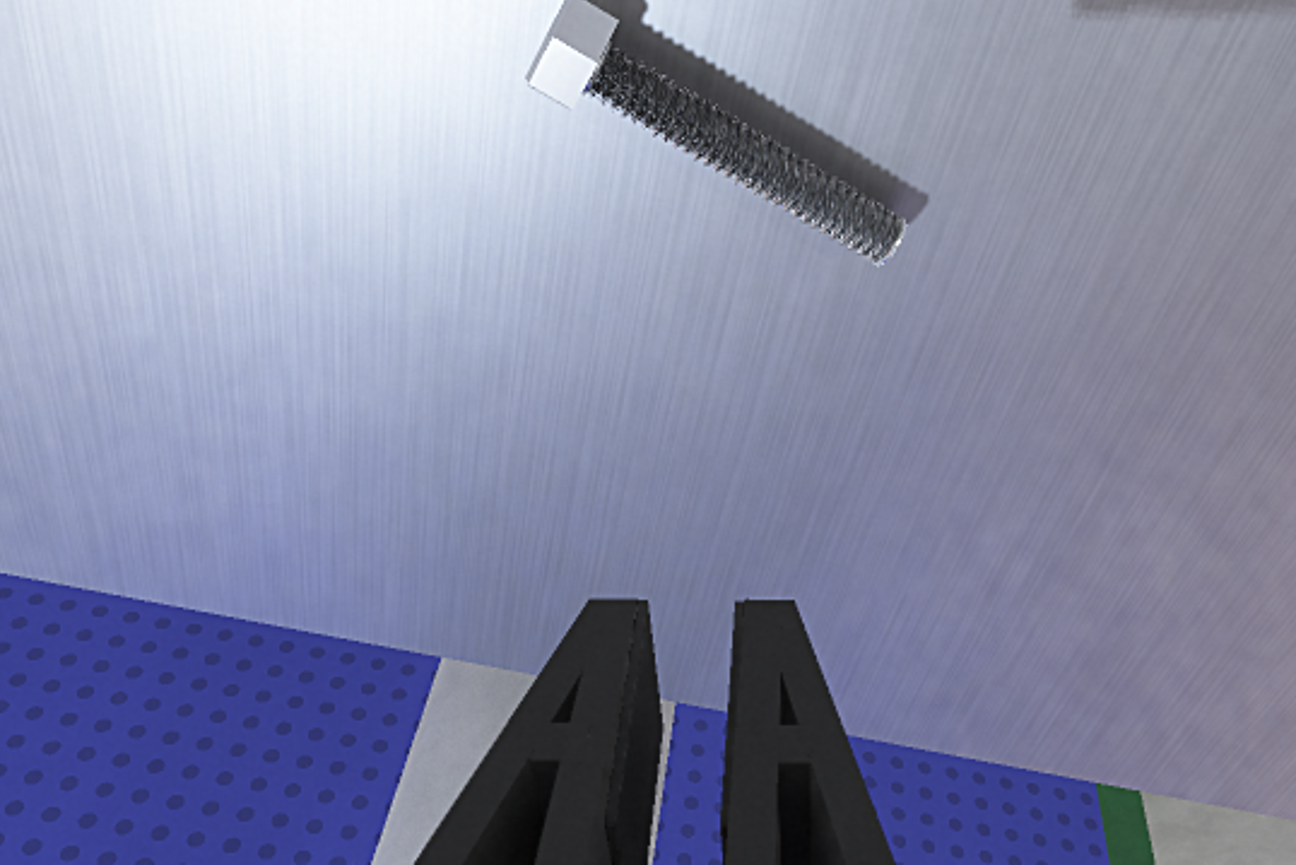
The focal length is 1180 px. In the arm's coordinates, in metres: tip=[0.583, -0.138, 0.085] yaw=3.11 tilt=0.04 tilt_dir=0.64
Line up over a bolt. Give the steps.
Bolt: pixel (704, 131)
Where the gripper would land: (772, 92)
Gap right in the picture ≈ -0.010 m
Gap up in the picture ≈ -0.002 m
Picture right, in the arm's axes = (cos(yaw), sin(yaw)) = (cos(3.11), sin(3.11)) = (-1.000, 0.032)
Picture up, in the arm's axes = (-sin(yaw), cos(yaw)) = (-0.032, -1.000)
Move = gap right × picture right + gap up × picture up = -0.010 × (-1.000, 0.032) + (-0.002) × (-0.032, -1.000) = (0.010, 0.002) m
Target = tip + move = (0.583, -0.138) + (0.010, 0.002) = (0.593, -0.136) m
Distance to move = √(0.010² + 0.002²) = 0.010 m
Lined up before the move (within 0.02 m)? 0.010 < 0.02, so yes
